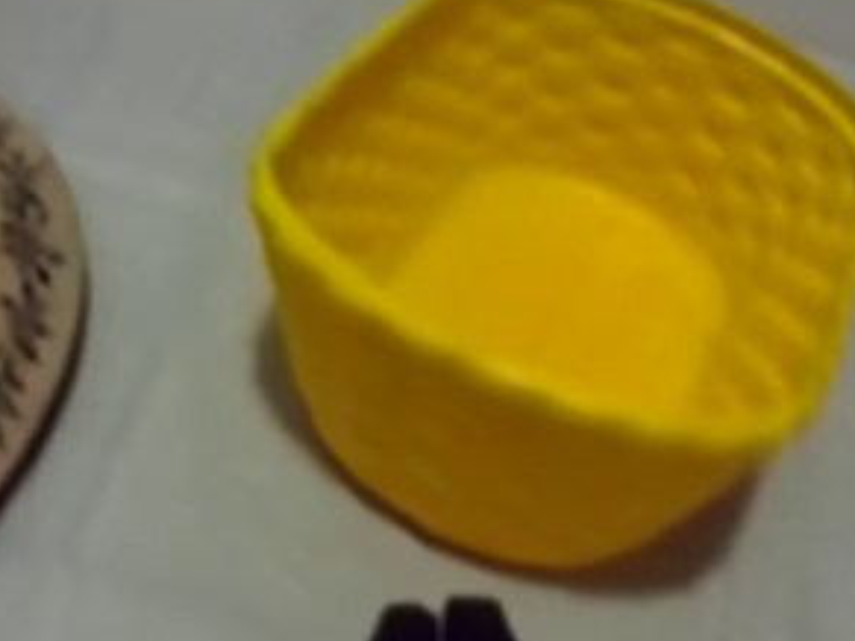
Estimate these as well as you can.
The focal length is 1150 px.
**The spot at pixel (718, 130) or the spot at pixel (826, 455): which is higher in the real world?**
The spot at pixel (718, 130).

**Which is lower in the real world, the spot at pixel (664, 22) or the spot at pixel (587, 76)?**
The spot at pixel (587, 76).

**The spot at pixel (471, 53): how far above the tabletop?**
6.2 cm.

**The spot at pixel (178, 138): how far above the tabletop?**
0.0 cm.

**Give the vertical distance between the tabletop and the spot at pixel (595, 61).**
6.3 cm.

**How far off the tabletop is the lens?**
33.3 cm.

